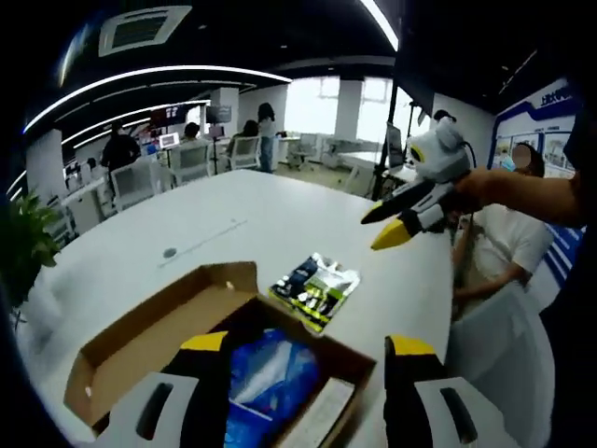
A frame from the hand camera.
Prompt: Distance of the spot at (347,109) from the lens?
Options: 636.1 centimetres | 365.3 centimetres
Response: 365.3 centimetres

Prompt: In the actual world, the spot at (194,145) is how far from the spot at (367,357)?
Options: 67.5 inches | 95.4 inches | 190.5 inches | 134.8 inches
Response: 95.4 inches

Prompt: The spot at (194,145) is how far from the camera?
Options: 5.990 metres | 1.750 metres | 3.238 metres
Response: 1.750 metres

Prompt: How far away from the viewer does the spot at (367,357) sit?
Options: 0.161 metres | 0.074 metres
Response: 0.161 metres

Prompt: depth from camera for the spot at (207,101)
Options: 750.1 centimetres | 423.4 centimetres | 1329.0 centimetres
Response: 423.4 centimetres

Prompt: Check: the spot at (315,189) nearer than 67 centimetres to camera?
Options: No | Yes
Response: No

